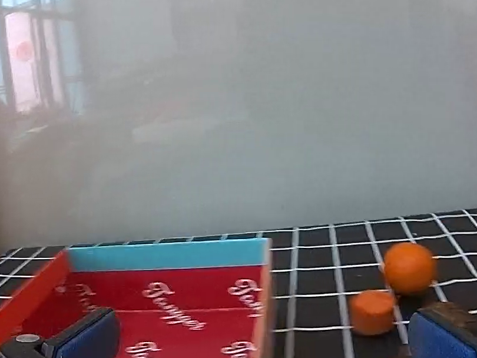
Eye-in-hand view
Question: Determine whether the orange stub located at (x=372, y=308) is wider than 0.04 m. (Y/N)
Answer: N

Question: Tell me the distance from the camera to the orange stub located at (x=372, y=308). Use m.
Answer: The depth is 0.277 m.

